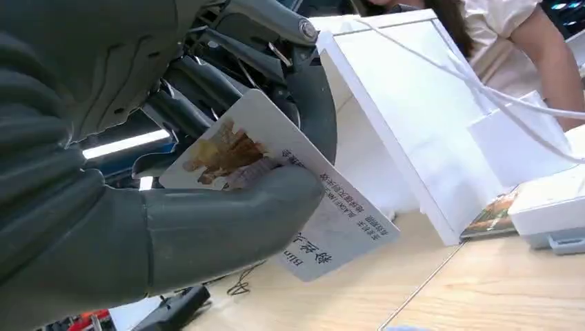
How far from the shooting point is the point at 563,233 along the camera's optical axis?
170mm

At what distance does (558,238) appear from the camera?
172 millimetres

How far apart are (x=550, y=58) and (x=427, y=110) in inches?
17.19

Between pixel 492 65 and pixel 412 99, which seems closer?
pixel 412 99

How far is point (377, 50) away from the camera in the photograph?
30.7 centimetres

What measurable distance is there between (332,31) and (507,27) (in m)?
0.489

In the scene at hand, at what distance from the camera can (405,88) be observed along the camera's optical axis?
11.94 inches

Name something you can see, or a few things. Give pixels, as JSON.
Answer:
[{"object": "card", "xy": [324, 207]}]

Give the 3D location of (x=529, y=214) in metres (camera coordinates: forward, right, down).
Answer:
(0.181, 0.144, 0.030)

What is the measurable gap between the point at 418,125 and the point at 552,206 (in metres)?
0.140

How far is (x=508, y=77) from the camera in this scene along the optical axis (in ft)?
1.998

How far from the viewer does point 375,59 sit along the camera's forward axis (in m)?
0.301

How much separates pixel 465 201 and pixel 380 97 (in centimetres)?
12.8

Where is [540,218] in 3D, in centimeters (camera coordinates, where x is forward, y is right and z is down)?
(17.7, 14.8, 3.1)

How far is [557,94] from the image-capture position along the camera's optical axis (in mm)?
540

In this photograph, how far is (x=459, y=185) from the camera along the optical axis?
283 mm
